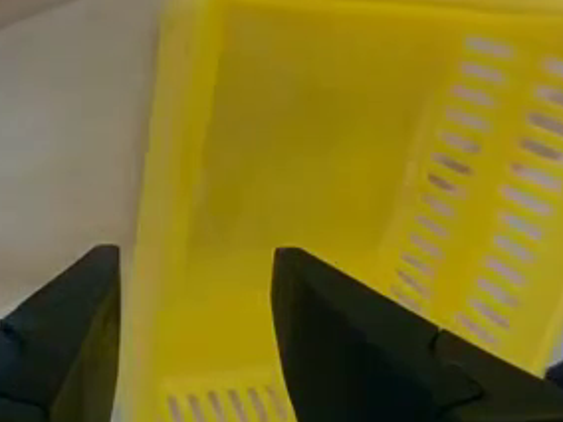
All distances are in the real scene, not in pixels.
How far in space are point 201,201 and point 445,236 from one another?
77 mm

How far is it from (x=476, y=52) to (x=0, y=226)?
14.5 centimetres

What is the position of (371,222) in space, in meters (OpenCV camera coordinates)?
(0.028, 0.004, 0.224)

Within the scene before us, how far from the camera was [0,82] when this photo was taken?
15.3 cm

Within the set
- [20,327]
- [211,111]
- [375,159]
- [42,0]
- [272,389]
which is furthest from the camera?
[272,389]

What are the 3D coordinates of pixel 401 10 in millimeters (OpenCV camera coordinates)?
(32, -56, 184)

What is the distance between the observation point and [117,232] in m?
0.188

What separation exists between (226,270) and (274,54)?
7.1cm

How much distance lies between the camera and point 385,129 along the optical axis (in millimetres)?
208

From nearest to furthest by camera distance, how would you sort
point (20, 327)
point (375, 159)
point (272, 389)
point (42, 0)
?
point (20, 327) < point (42, 0) < point (375, 159) < point (272, 389)

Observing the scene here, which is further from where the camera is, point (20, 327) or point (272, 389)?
point (272, 389)

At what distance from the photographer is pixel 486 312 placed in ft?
0.669

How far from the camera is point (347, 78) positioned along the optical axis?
0.192 m

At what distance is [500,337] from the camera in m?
0.201

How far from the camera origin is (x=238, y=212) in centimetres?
20.0

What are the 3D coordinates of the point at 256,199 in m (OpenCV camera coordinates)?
(-0.008, -0.004, 0.200)

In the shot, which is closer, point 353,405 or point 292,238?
point 353,405

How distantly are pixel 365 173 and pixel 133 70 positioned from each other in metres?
0.083

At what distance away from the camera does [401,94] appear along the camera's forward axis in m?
0.203

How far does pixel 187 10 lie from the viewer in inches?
6.01

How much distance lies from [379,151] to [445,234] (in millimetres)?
32

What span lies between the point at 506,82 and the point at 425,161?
37 mm

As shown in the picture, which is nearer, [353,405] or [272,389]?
[353,405]
